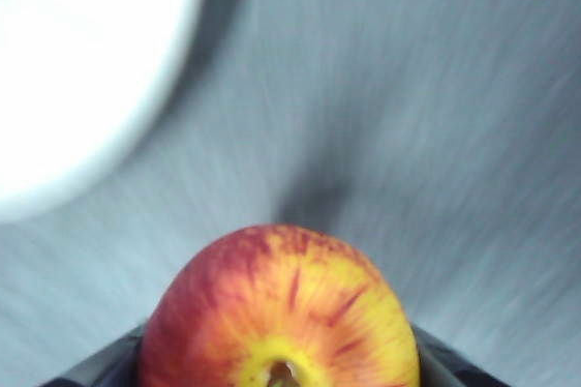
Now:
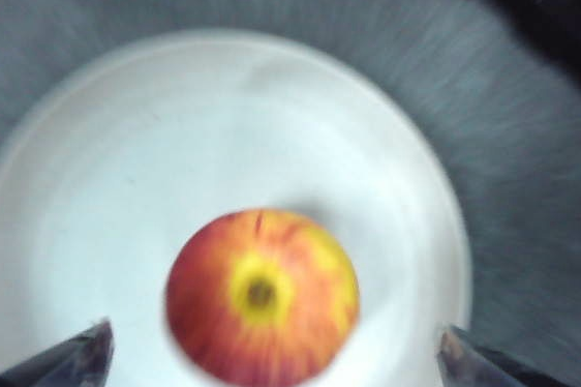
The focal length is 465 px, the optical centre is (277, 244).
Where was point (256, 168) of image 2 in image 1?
out of view
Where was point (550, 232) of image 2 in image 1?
out of view
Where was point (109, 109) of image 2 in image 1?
out of view
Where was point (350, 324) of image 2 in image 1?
moved
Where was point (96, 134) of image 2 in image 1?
out of view
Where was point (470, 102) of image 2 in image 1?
out of view
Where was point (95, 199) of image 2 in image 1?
out of view
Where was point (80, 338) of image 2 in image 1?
on the gripper
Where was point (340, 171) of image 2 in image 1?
out of view
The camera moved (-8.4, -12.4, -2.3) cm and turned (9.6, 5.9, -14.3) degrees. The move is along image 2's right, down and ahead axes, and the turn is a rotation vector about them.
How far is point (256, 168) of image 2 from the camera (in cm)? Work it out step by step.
Match in image 1: out of view, so can't triangulate
Depth ≈ 21.7 cm
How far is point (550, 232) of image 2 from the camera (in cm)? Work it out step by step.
Match in image 1: out of view, so can't triangulate
Depth ≈ 21.7 cm
